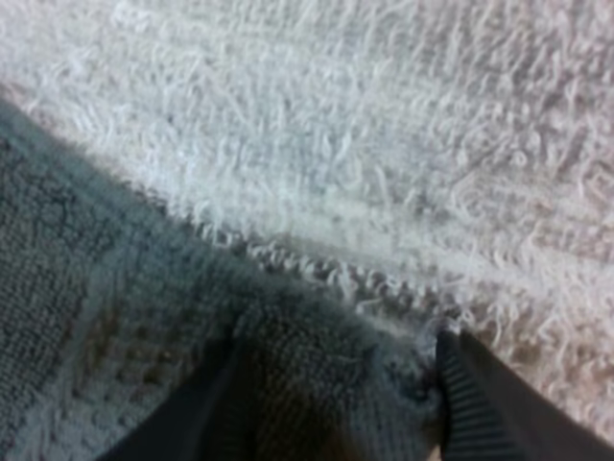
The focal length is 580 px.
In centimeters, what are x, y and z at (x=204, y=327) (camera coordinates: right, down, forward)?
(-2.5, 2.0, 13.2)

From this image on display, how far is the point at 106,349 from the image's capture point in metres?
0.131

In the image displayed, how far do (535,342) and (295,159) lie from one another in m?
0.067

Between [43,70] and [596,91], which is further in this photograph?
[43,70]

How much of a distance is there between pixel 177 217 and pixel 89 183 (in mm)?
23

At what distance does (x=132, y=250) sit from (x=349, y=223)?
0.160 ft

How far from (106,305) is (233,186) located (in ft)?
0.128

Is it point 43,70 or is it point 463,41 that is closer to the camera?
point 463,41

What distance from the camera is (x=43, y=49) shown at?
132mm

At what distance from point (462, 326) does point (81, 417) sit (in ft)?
0.284

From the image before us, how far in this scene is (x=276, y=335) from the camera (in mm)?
130

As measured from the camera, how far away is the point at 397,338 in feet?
0.427

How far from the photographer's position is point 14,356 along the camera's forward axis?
132 millimetres

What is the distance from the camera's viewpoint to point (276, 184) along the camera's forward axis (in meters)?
0.128

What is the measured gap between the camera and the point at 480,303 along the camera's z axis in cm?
12.9

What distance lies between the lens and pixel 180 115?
0.423ft

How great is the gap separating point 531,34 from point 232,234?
70mm

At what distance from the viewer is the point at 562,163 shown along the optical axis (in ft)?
0.338

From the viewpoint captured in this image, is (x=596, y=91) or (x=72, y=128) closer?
(x=596, y=91)

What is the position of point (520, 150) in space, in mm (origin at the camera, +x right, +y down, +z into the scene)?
(36, -16, 103)

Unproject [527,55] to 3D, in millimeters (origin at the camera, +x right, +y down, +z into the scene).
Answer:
(36, -31, 98)
